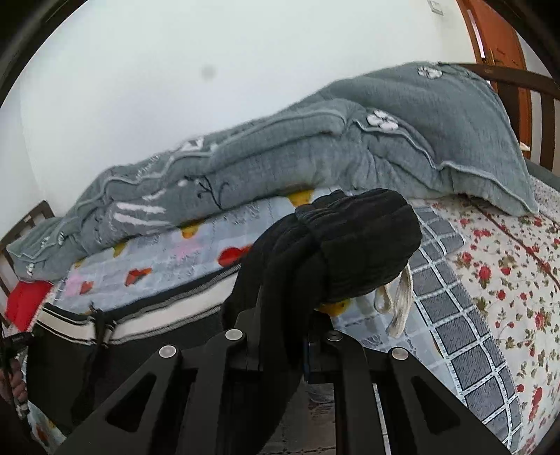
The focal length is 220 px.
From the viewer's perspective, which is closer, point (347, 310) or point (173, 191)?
point (347, 310)

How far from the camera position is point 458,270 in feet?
0.647

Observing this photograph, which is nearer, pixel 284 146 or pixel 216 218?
pixel 284 146

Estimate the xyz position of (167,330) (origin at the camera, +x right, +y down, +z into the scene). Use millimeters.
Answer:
(-141, 111, 218)

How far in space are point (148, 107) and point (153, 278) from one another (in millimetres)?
604

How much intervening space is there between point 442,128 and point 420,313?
32.6cm

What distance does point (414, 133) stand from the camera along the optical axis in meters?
0.332

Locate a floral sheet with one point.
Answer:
(507, 279)

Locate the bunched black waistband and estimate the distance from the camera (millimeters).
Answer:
(353, 245), 82 millimeters

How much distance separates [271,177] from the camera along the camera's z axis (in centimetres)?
38.6

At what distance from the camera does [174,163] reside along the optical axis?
1.322ft

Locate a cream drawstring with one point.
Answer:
[397, 304]

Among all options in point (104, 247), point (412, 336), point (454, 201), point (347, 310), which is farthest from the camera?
point (104, 247)

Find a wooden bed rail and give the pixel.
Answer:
(518,77)

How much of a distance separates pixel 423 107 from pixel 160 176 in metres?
0.572

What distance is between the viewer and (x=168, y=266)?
0.375 m

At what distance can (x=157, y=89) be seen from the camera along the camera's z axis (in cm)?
50.9

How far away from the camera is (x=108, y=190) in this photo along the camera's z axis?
1.430ft

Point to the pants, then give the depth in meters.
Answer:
[147, 315], 0.242 meters

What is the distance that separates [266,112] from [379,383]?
70.9 cm

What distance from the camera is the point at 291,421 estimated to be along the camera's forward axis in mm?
121

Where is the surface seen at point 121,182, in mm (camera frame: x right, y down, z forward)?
(-413, -144, 425)
